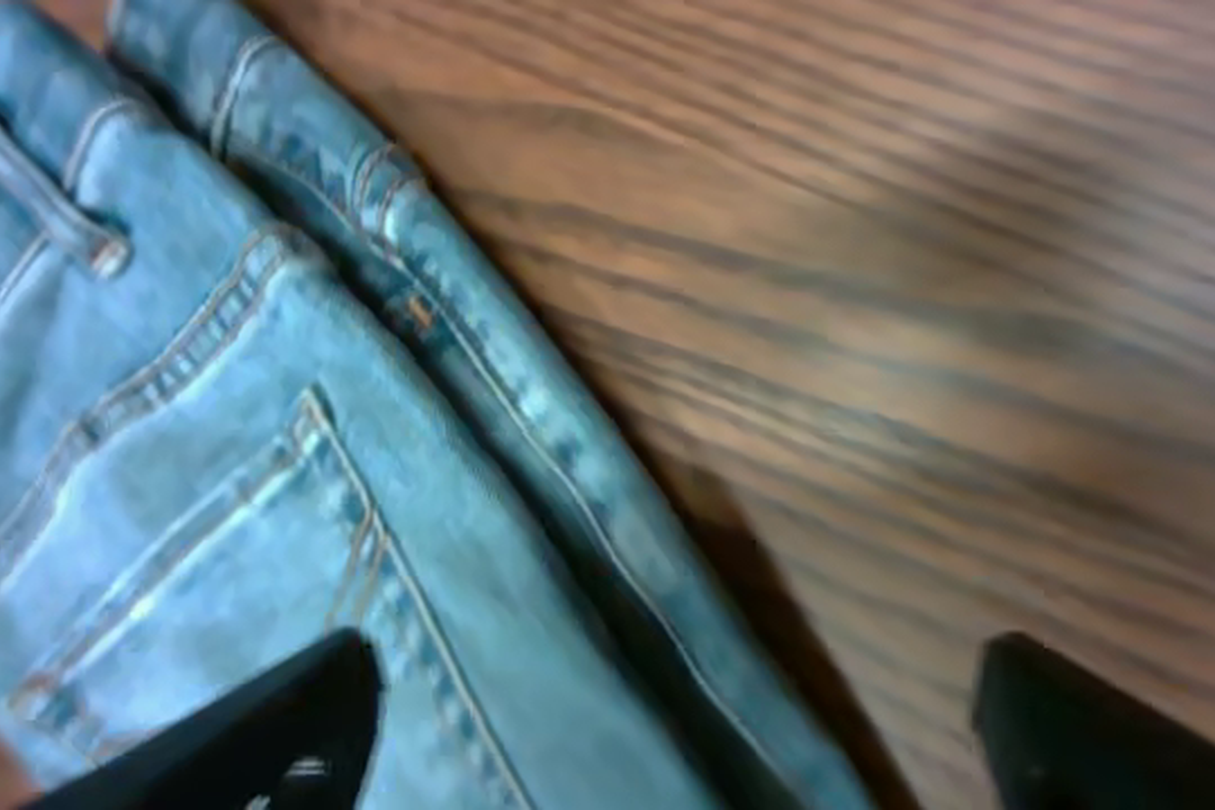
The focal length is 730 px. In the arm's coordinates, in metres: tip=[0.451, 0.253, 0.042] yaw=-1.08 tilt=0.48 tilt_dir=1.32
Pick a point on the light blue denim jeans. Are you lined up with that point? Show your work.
Light blue denim jeans: pixel (237, 86)
Going straight down, the gripper lands at: (771, 554)
Error right in the image ≈ -0.123 m
Error up in the image ≈ 0.096 m
Image right, in the arm's axes = (cos(yaw), sin(yaw)) = (cos(-1.08), sin(-1.08)) = (0.471, -0.882)
Image up, in the arm's axes = (-sin(yaw), cos(yaw)) = (0.882, 0.471)
Move = error right · image right + error up · image up = -0.123 · (0.471, -0.882) + 0.096 · (0.882, 0.471) = (0.027, 0.154) m
New position = tip + move = (0.451, 0.253) + (0.027, 0.154) = (0.478, 0.407) m
Length of the move = √(0.027² + 0.154²) = 0.156 m
Lined up (within 0.02 m)? 0.156 ≥ 0.02, so no
